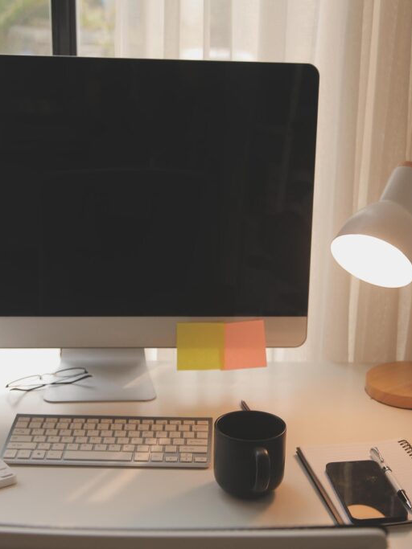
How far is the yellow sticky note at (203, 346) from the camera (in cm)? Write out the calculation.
Opposite edges: (200, 322), (200, 370)
True size ≈ 7.8 cm
Apparent size = 370 − 322 = 48 px
Focal length ≈ 690 px
Distance = focal length × true size ÷ apparent size = 690 × 7.8 ÷ 48 = 112.1 cm
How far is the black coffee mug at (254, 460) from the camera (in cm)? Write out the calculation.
Opposite edges: (249, 409), (249, 500)
True size ≈ 11.2 cm
Apparent size = 500 − 409 = 91 px
Distance = focal length × true size ÷ apparent size = 690 × 11.2 ÷ 91 = 84.9 cm
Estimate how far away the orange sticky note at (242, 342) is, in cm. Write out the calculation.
Opposite edges: (244, 320), (244, 369)
True size ≈ 7.8 cm
Apparent size = 369 − 320 = 49 px
Distance = focal length × true size ÷ apparent size = 690 × 7.8 ÷ 49 = 109.8 cm
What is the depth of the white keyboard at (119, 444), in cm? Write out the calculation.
Opposite edges: (6, 439), (211, 443)
True size ≈ 29.1 cm
Apparent size = √((211 − 6)² + (443 − 439)²) = 205 px
Distance = focal length × true size ÷ apparent size = 690 × 29.1 ÷ 205 = 97.9 cm
